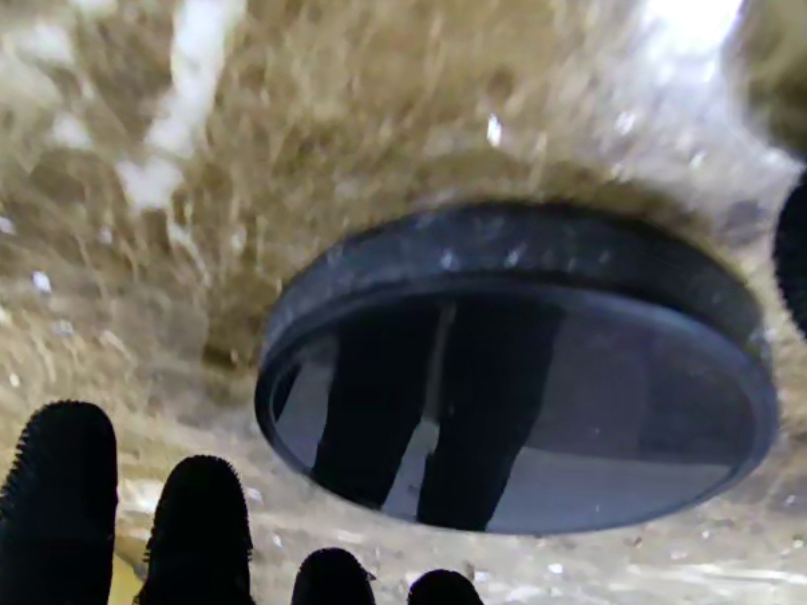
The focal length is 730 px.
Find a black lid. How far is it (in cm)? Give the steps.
Position in the image: (515, 364)
Opposite edges: (258, 368), (771, 368)
Size in the image = 771 − 258 = 513 px
Real size ≈ 7.9 cm
Distance = focal length × real size / size in the image = 730 × 7.9 / 513 = 11.2 cm
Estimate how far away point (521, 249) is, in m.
0.10
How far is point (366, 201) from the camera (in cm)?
10.5
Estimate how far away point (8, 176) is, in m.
0.11
